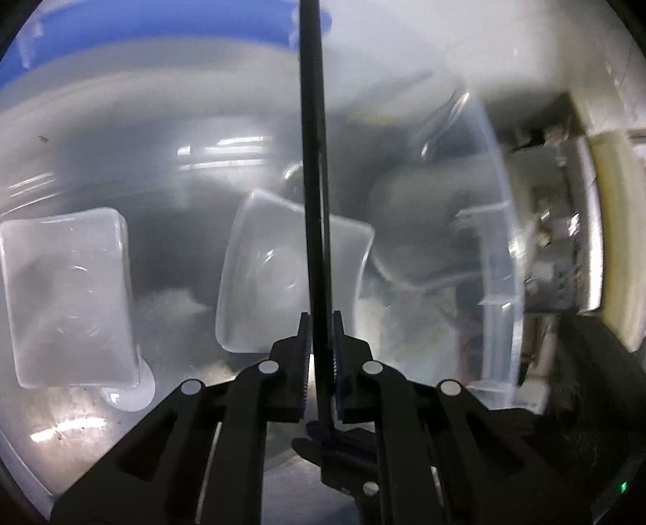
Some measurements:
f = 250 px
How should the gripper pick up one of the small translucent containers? Pinch it gently by the rim so the thin plastic doesn't bend or slip.
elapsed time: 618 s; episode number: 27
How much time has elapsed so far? 618 s
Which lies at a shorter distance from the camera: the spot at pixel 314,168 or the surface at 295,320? the spot at pixel 314,168
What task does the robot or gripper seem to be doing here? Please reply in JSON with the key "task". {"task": "reaching toward small translucent containers in a clear tub, possibly to pick one up"}
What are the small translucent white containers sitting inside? A large clear plastic tub
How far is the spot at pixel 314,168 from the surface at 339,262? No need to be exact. 97 mm
